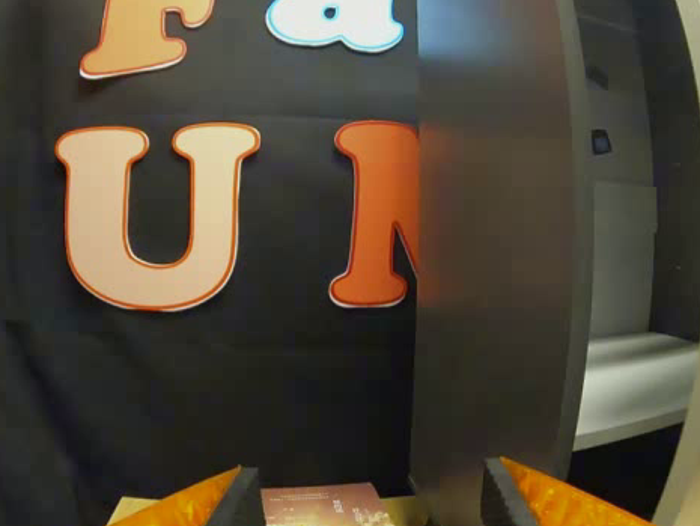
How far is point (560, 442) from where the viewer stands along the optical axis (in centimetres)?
27.8

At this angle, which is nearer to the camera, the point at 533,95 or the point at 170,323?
the point at 533,95

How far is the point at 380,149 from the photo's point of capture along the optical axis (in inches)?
27.09

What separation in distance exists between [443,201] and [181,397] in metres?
0.498

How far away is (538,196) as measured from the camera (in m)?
0.314

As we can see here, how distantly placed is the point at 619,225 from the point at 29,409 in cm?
97.6

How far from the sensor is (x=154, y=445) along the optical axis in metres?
0.687

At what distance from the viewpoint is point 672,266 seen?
1.920 feet

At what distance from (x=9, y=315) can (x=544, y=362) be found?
2.490 feet

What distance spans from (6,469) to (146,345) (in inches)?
16.30

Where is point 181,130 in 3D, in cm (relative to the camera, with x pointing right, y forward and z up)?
(-25.1, 66.6, 21.9)

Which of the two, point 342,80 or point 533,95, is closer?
point 533,95

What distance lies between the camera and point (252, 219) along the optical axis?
0.684m

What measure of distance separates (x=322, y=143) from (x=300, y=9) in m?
0.272

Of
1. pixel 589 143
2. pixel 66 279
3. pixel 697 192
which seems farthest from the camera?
pixel 66 279

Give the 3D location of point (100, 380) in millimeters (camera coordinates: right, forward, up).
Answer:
(-394, 675, -209)

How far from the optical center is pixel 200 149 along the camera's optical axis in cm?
66.3

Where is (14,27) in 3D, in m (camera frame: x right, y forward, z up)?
(-0.590, 0.593, 0.453)

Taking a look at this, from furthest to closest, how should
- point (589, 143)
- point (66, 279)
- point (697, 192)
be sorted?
point (66, 279)
point (697, 192)
point (589, 143)

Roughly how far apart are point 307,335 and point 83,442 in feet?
1.468

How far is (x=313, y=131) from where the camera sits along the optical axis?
2.284 ft

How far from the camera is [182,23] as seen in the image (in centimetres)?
65.9

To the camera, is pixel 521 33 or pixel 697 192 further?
pixel 697 192
